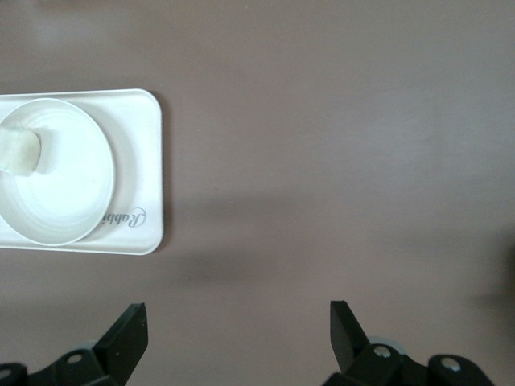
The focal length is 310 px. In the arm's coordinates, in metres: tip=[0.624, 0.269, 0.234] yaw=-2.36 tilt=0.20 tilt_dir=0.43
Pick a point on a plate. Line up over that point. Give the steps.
Plate: pixel (54, 205)
Spot straight below the gripper: (284, 233)
Offset right in the image ≈ -0.326 m
Offset up in the image ≈ 0.035 m
Image right, in the arm's axes = (cos(yaw), sin(yaw)) = (cos(-2.36), sin(-2.36)) = (-0.710, -0.704)
Image up, in the arm's axes = (-sin(yaw), cos(yaw)) = (0.704, -0.710)
Move = offset right · image right + offset up · image up = -0.326 · (-0.710, -0.704) + 0.035 · (0.704, -0.710) = (0.256, 0.205) m
Goal = tip + move = (0.624, 0.269) + (0.256, 0.205) = (0.880, 0.474) m
Length of the move = √(0.256² + 0.205²) = 0.328 m
Lined up before the move (within 0.02 m)? 0.328 ≥ 0.02, so no
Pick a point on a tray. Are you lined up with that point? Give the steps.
Tray: pixel (127, 114)
Spot straight below the gripper: (284, 233)
Offset right in the image ≈ -0.206 m
Offset up in the image ≈ 0.156 m
Image right, in the arm's axes = (cos(yaw), sin(yaw)) = (cos(-2.36), sin(-2.36)) = (-0.710, -0.704)
Image up, in the arm's axes = (-sin(yaw), cos(yaw)) = (0.704, -0.710)
Move = offset right · image right + offset up · image up = -0.206 · (-0.710, -0.704) + 0.156 · (0.704, -0.710) = (0.256, 0.034) m
Goal = tip + move = (0.624, 0.269) + (0.256, 0.034) = (0.880, 0.303) m
Length of the move = √(0.256² + 0.034²) = 0.258 m
Lined up (within 0.02 m)? 0.258 ≥ 0.02, so no
